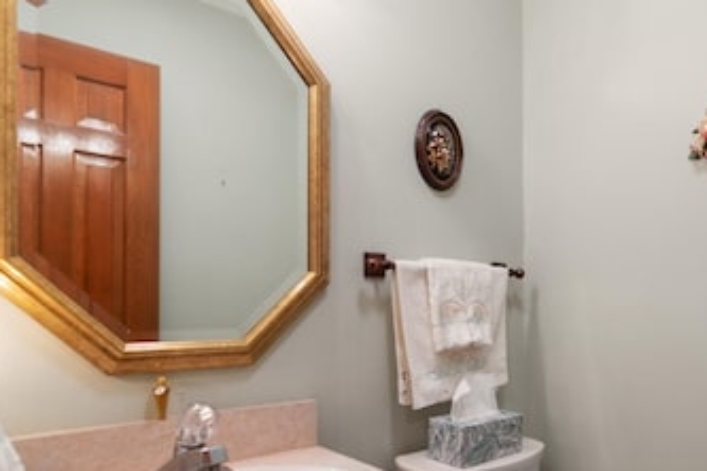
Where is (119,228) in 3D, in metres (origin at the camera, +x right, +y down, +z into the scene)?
(-0.41, 0.00, 1.16)

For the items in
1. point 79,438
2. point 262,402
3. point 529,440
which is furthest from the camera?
point 529,440

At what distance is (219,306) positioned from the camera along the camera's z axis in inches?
48.3

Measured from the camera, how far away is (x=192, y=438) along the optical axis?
102 cm

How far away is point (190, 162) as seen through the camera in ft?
4.07

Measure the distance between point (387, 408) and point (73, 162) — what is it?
2.78ft

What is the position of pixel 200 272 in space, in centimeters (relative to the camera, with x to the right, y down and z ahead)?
(-29, 9, 122)

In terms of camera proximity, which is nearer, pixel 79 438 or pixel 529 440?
pixel 79 438

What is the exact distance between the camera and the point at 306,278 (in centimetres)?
129

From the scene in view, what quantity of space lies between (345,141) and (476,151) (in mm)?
460

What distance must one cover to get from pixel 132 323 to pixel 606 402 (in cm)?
119

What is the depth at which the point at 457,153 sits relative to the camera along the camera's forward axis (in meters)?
1.56

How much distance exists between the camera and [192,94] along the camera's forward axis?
1.26 metres

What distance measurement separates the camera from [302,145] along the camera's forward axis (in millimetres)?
1331

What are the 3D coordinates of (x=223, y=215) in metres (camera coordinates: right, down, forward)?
(-0.25, -0.03, 1.26)

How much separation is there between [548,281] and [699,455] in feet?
2.17

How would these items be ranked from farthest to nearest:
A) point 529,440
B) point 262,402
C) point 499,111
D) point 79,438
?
point 499,111
point 529,440
point 262,402
point 79,438

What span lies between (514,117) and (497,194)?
0.28 meters

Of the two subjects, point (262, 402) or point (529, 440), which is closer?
point (262, 402)

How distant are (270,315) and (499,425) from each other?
2.07 feet

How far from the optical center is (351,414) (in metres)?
1.33

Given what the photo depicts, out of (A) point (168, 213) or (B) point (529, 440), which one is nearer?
(A) point (168, 213)

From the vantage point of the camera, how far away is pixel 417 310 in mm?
1380
